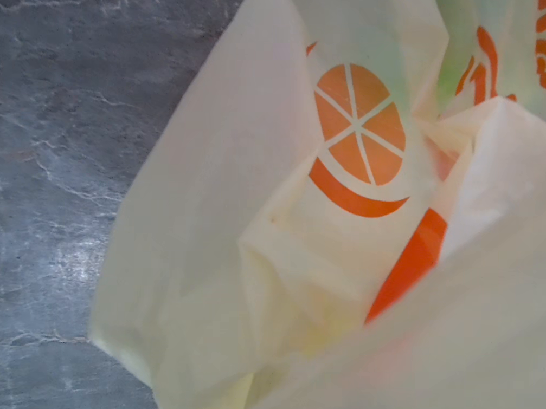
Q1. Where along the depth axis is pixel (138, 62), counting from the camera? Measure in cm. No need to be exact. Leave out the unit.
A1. 13

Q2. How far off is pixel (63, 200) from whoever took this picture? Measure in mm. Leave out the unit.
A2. 144

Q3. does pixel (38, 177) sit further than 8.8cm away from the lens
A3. Yep.

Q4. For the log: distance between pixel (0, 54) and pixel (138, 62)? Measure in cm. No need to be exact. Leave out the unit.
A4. 3

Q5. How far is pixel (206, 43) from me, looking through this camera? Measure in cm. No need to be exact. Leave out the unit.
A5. 13

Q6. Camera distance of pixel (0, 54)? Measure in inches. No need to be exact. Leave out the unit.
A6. 5

